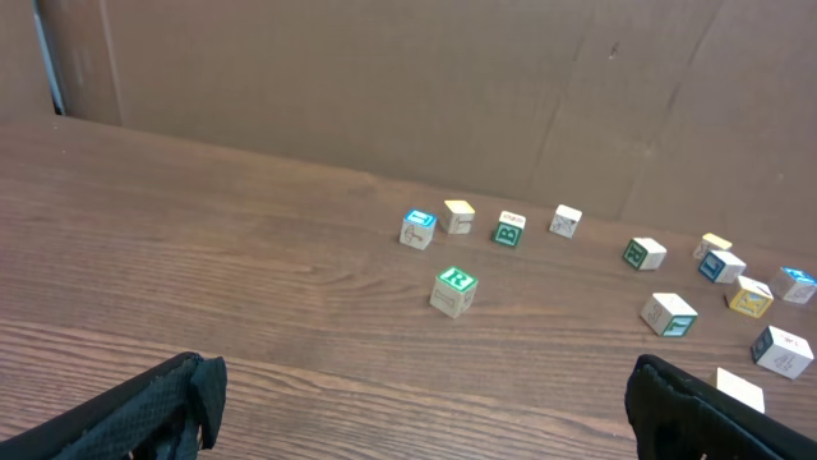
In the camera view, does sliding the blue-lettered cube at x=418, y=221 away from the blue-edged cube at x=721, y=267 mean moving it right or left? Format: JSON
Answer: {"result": "left"}
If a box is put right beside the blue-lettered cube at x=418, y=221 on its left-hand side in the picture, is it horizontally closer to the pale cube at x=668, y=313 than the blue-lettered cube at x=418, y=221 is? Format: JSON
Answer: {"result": "no"}
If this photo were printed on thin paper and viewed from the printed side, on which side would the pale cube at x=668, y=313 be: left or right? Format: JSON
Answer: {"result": "right"}
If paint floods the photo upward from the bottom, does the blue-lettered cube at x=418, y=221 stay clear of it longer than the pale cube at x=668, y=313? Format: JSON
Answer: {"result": "yes"}
